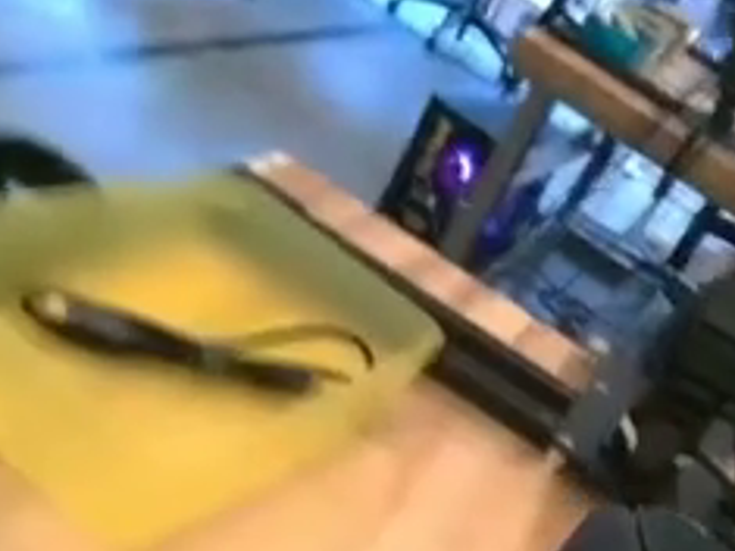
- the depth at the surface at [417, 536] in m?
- 0.57 metres
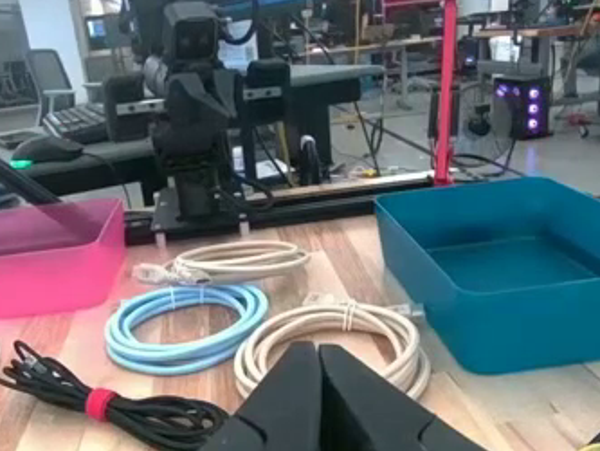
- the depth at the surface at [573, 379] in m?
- 0.40 metres
